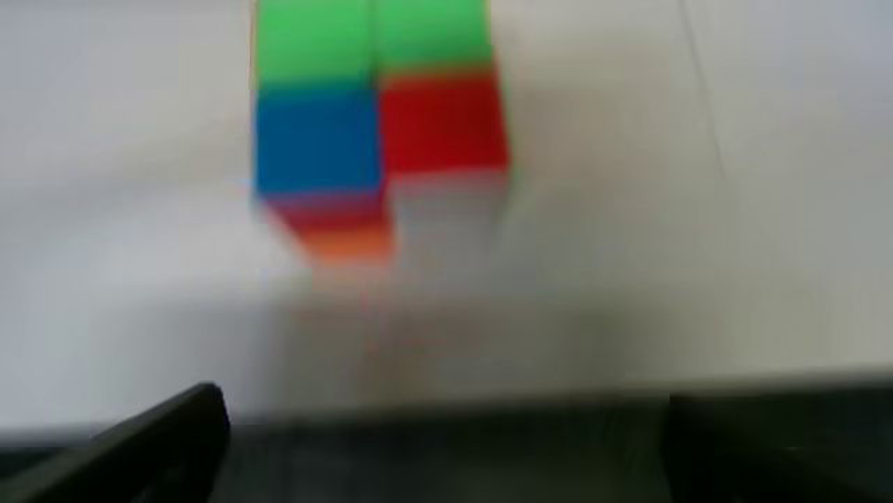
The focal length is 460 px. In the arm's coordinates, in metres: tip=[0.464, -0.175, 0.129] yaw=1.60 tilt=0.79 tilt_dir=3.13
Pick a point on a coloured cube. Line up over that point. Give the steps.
Coloured cube: at (366, 133)
Going straight down, the gripper lands at: (440, 396)
Offset right in the image ≈ -0.018 m
Offset up in the image ≈ 0.053 m
Image right, in the arm's axes = (cos(yaw), sin(yaw)) = (cos(1.60), sin(1.60)) = (-0.029, 1.000)
Image up, in the arm's axes = (-sin(yaw), cos(yaw)) = (-1.000, -0.029)
Move = offset right * image right + offset up * image up = -0.018 * (-0.029, 1.000) + 0.053 * (-1.000, -0.029) = (-0.052, -0.020) m
Target = tip + move = (0.464, -0.175) + (-0.052, -0.020) = (0.412, -0.195) m
Length of the move = sqrt((-0.052)^2 + (-0.020)^2) = 0.056 m
Lined up before moving (within 0.02 m)? 0.056 >= 0.02, so no
